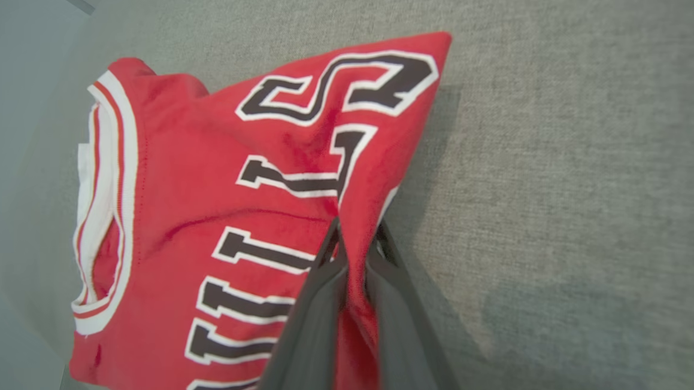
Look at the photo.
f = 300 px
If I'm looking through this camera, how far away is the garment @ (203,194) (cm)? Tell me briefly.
About 12.7 cm.
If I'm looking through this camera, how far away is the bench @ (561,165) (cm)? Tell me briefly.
About 9.4 cm.
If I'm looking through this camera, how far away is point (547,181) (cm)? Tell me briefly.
About 9.5 cm.
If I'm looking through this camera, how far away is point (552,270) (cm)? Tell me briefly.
About 8.9 cm.
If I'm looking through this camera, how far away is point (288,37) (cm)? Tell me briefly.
About 16.7 cm.
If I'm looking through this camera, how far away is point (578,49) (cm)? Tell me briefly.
About 10.0 cm.
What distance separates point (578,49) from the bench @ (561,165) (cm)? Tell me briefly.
About 4.3 cm, straight-line.
